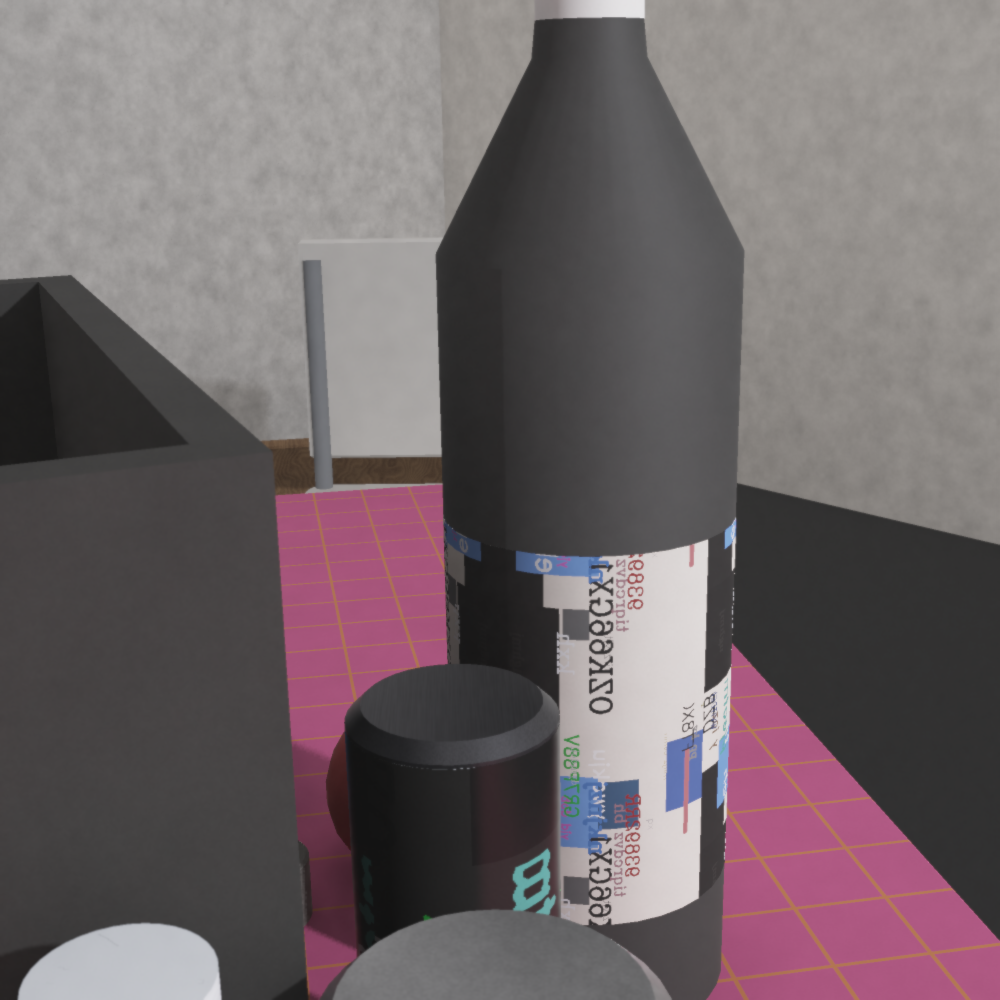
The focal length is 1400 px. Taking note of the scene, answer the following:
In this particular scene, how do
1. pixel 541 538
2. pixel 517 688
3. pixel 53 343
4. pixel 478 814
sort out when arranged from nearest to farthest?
pixel 478 814 < pixel 517 688 < pixel 541 538 < pixel 53 343

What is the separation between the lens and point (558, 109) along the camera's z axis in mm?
371

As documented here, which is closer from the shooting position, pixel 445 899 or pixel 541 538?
pixel 445 899

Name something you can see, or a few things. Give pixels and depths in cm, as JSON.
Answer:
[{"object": "bottle", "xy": [602, 470], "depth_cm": 37.5}]

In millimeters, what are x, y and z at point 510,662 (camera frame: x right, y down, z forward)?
(3, 46, 399)

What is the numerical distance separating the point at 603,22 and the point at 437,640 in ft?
1.37

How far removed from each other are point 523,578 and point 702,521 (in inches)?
2.06

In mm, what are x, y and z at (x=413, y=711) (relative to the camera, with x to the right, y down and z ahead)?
(-21, 51, 339)

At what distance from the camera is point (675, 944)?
0.42 m

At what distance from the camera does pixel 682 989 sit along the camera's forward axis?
432mm

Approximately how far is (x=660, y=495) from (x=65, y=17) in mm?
3572

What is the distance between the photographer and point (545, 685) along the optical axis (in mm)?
396

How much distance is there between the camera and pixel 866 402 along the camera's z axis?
138.65 inches

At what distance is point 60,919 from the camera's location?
0.804 feet

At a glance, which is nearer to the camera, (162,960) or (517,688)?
(162,960)

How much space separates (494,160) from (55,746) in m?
0.21

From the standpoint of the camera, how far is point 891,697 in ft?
8.30

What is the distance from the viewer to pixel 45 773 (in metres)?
0.24
